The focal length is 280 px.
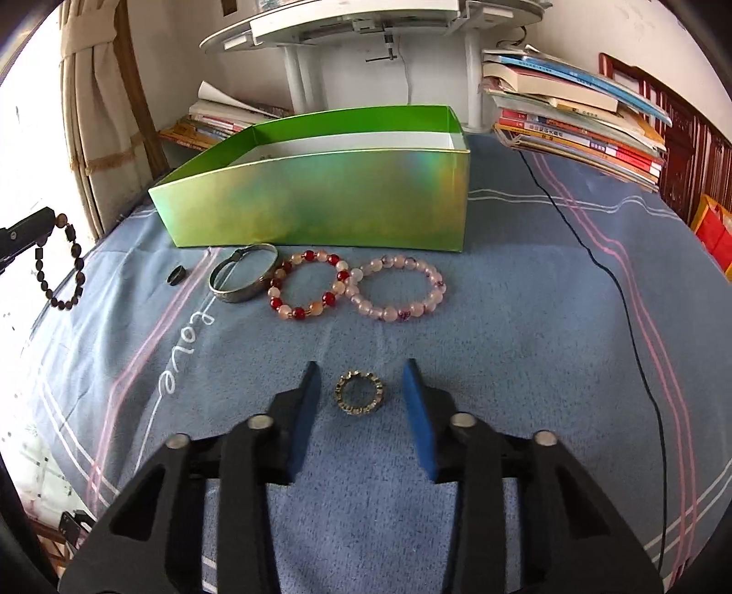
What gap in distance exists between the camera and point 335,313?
0.537 ft

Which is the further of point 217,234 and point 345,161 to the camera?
point 217,234

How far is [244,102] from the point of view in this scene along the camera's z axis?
51.7 cm

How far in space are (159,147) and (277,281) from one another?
1.799 feet

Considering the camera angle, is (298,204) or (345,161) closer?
(345,161)

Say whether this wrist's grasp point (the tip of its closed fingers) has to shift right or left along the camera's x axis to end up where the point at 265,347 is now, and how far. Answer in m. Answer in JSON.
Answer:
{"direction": "left", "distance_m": 0.056}

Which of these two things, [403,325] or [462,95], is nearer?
[403,325]

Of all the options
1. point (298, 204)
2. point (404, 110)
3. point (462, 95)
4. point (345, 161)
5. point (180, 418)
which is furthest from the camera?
point (462, 95)

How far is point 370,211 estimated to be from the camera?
178 millimetres

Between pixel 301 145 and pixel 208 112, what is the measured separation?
23.6 cm

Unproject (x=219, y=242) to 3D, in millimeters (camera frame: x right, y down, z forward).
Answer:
(-130, -50, 231)

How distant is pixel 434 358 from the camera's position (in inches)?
5.31

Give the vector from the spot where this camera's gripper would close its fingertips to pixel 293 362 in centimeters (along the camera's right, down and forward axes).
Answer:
(-3.8, -0.2, 1.4)

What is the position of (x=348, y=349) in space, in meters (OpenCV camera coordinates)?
(-0.007, 0.027, 0.145)

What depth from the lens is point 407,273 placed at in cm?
17.9

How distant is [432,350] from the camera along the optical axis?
0.14 meters

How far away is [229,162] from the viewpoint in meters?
0.31

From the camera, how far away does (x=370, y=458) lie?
10.4 cm

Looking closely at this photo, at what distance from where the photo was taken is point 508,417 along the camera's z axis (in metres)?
0.11

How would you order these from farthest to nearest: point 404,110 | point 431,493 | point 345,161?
point 404,110, point 345,161, point 431,493

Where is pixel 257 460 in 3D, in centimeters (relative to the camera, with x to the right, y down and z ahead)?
(-2.7, 4.3, 6.1)

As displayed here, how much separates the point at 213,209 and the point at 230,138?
0.17 metres

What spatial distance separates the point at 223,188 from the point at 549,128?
16.68 inches

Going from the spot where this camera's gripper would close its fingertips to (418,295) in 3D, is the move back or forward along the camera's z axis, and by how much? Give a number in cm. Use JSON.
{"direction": "forward", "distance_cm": 3.6}

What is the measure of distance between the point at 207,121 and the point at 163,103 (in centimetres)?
17.4

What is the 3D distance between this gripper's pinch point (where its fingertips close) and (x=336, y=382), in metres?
0.01

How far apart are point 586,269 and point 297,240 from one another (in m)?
0.22
